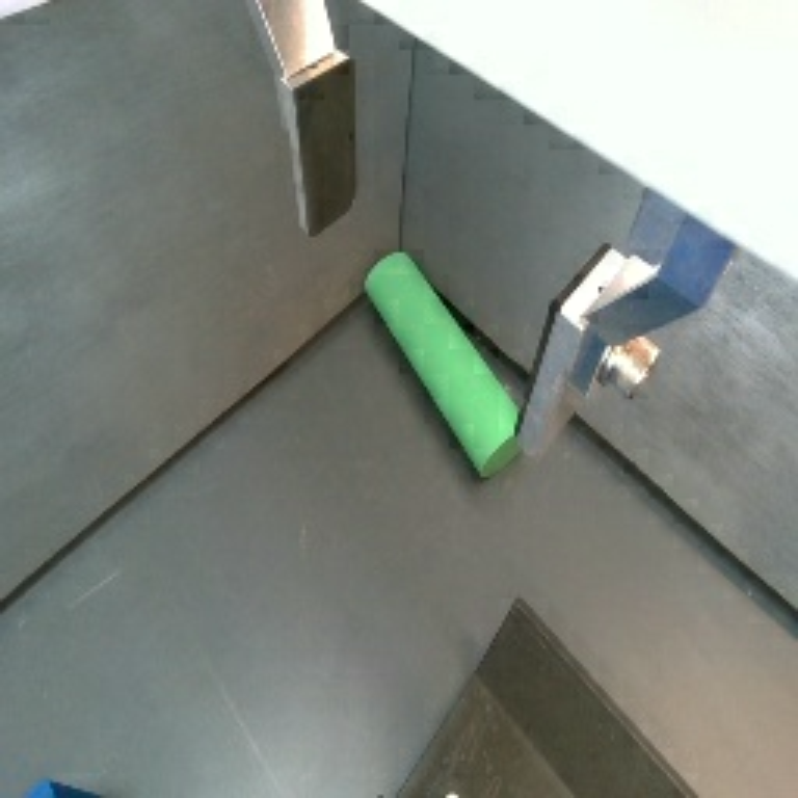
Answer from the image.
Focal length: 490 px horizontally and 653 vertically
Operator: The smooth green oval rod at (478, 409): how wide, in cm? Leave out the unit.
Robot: 3.9
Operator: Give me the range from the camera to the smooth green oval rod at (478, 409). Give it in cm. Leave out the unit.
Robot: 31.7
